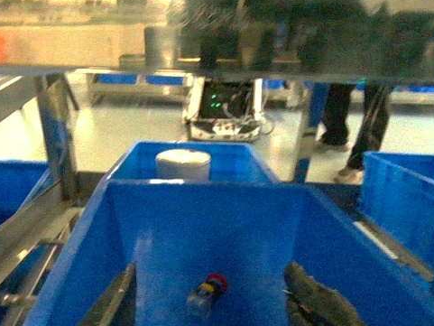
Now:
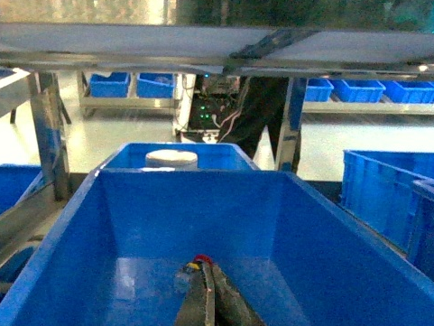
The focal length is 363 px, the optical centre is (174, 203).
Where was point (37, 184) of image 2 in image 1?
[44, 183]
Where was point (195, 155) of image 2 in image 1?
[207, 156]
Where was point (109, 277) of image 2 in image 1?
hidden
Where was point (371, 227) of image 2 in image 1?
[391, 236]
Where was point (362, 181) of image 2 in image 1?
[384, 188]
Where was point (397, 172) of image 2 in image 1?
[424, 182]
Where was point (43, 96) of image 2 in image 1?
[50, 91]
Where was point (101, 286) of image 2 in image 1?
hidden
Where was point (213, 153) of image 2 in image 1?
[226, 154]
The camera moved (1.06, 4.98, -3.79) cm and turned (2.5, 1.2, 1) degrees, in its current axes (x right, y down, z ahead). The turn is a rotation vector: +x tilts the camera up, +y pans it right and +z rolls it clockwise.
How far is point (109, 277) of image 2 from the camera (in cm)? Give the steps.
Match in image 1: hidden, so can't triangulate
Estimated depth ≈ 62.2 cm
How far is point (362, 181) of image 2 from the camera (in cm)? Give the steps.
Match in image 1: (384, 188)
Lens distortion: small
With the camera's turn undone = (384, 188) rotated by (-2.5, -1.2, -1) degrees = (374, 200)
Shift in y = 200 - 181 = 19 px
Pixels from centre = 200 - 203 = -3 px
Depth = (focal length * move down - pixels from centre * move ahead) / shift = (363 * 4.98 - (-3) * (-3.79)) / 19 = (1807.74 - 11.37) / 19 = 1796.37 / 19 = 94.5 cm
